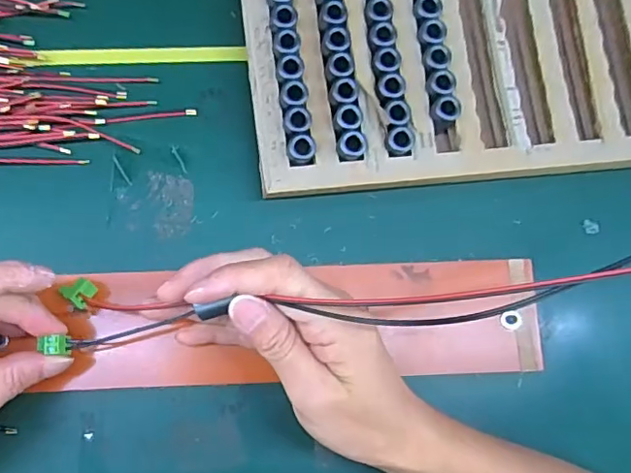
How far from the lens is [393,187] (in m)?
0.371

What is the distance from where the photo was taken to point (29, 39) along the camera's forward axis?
14.12 inches

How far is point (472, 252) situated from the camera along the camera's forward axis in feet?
1.275

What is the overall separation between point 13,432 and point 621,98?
447 millimetres

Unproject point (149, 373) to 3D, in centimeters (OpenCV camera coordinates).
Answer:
(-10.5, 8.6, 33.0)

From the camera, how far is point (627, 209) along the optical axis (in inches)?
15.96

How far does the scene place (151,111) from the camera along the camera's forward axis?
36.8 cm

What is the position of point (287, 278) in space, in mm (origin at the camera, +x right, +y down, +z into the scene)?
(-14, 21, 262)

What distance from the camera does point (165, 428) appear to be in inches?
13.01

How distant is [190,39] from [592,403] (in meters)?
0.365

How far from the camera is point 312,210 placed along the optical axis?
1.227 ft

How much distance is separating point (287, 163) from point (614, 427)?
0.278 metres

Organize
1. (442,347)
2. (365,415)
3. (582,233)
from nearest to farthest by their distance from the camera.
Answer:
(365,415) → (442,347) → (582,233)

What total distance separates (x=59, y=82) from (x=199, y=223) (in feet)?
0.434

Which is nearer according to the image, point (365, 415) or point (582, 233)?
point (365, 415)

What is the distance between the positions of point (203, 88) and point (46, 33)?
0.112 meters

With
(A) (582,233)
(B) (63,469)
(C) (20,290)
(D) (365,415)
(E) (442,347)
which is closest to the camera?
(C) (20,290)

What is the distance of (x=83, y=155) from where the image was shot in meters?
0.353

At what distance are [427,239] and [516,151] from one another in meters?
0.077

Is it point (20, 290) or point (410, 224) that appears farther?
point (410, 224)

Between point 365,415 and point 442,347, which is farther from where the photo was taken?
point 442,347

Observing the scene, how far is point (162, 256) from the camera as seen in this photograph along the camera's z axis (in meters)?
0.354

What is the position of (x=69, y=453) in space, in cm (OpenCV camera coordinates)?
(-15.2, 13.4, 31.5)
